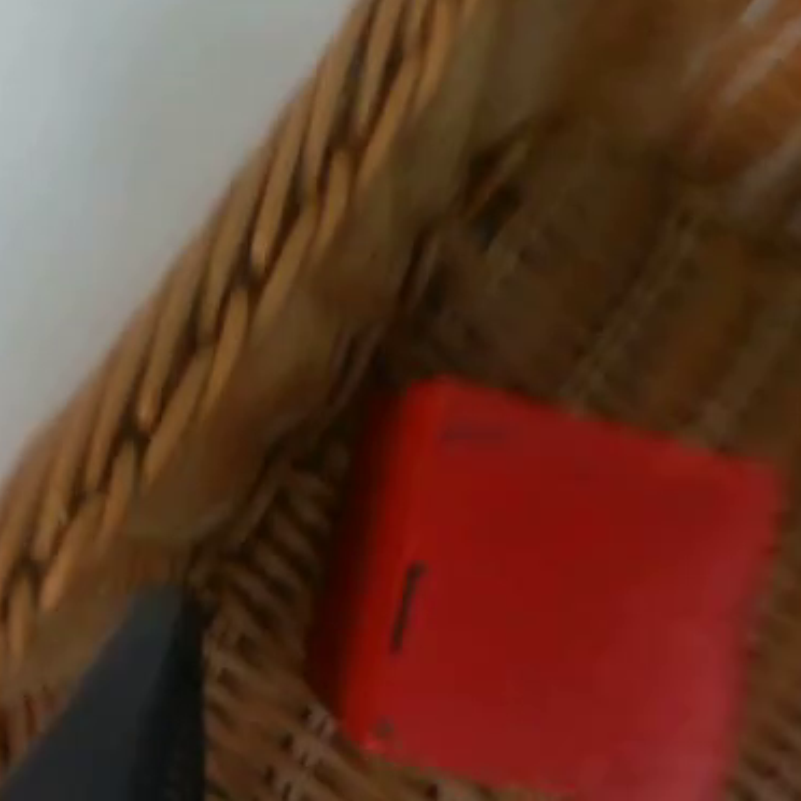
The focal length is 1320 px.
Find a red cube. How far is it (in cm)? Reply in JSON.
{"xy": [535, 623], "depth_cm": 18.0}
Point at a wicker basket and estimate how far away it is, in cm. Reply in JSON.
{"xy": [591, 166], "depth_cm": 23.2}
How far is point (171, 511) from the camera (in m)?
0.194
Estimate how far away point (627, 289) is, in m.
0.235
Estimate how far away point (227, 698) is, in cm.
22.5
